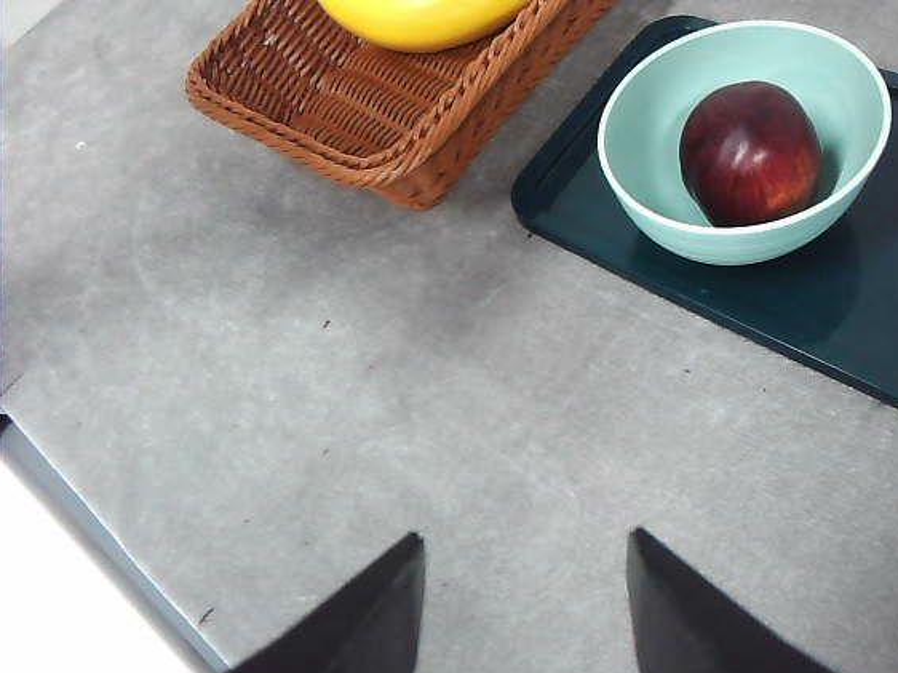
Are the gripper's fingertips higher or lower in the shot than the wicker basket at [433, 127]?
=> Lower.
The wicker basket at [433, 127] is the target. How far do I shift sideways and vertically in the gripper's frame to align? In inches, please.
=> Left by 1.7 in, up by 2.4 in.
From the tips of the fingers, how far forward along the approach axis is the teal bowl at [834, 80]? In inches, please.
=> 9.4 in.
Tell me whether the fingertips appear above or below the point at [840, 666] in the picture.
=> Above.
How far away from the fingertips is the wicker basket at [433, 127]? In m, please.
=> 0.282 m.
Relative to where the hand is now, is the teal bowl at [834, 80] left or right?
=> Right.
